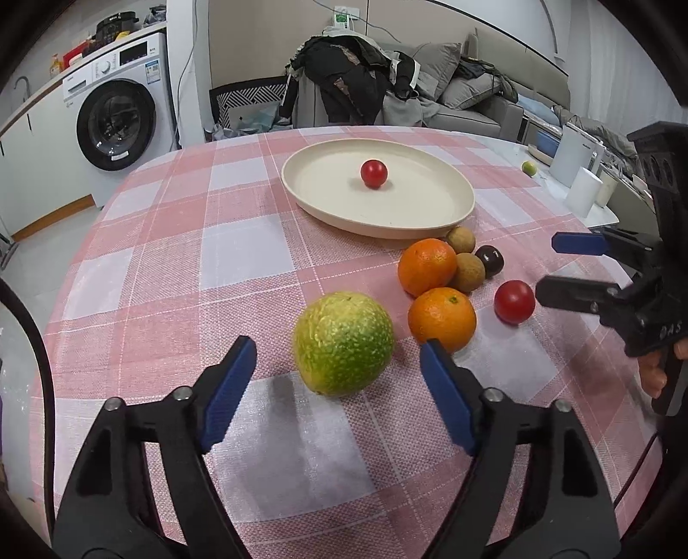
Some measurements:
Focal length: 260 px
Side to side, the width of the large green-yellow fruit located at <343, 343> is about 5.7 cm.
As for the clothes-draped chair and the large green-yellow fruit located at <343, 343>, the farther away is the clothes-draped chair.
The distance between the lens and the cream plate is 22.2 cm.
The small green fruit located at <530, 168> has a depth from the camera of 69.2 cm.
